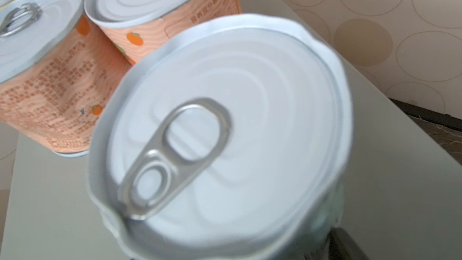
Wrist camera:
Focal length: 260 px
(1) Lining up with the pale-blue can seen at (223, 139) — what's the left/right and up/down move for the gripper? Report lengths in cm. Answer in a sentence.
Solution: The end effector points straight at the pale-blue can seen at (223, 139) after shifting 0.6 centimeters to the left and 4.7 centimeters up.
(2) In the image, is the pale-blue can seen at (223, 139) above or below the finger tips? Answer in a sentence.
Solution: The pale-blue can seen at (223, 139) appears above the finger tips in the image.
